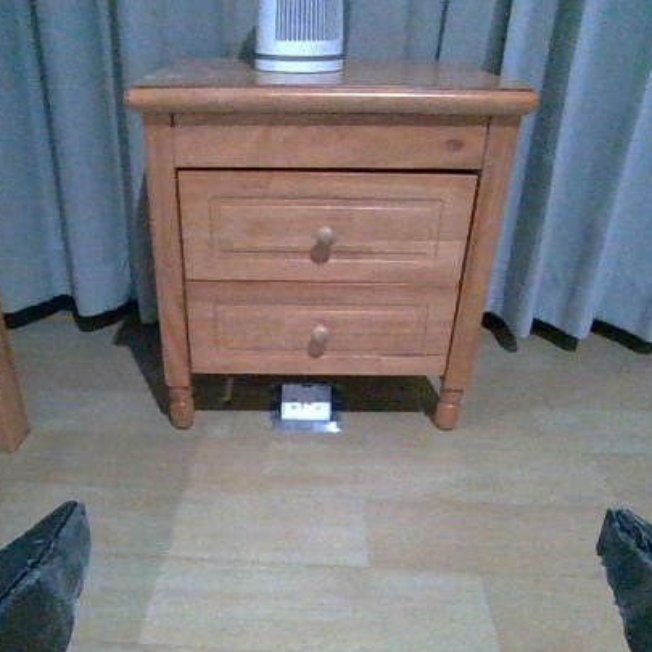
[request] Test: the drawer seen at [279, 226] width greater than 0.29 metres?
A. No B. Yes
[reply] A
[request] The wooden leg seen at [448, 411] and the drawer seen at [279, 226]: which of them is farther from the lens?
A. the wooden leg B. the drawer
[reply] A
